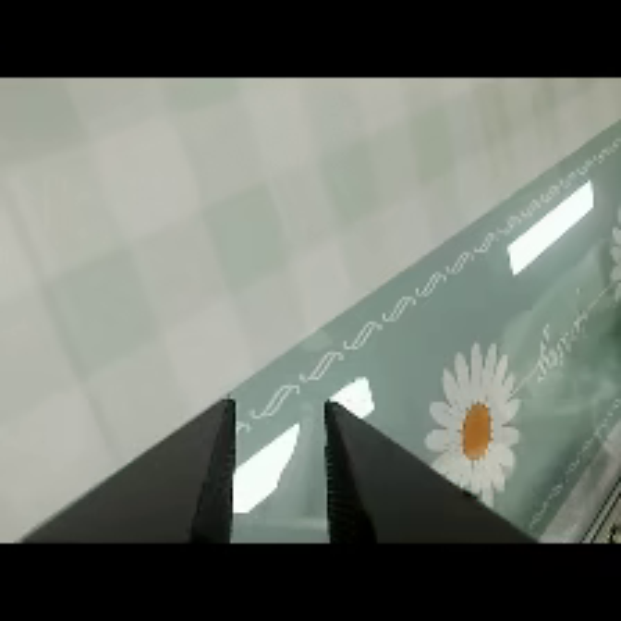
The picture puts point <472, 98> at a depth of 17 inches.
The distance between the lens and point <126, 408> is 10 inches.
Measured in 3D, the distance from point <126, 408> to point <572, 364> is 16 inches.
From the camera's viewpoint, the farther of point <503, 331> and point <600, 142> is point <600, 142>.
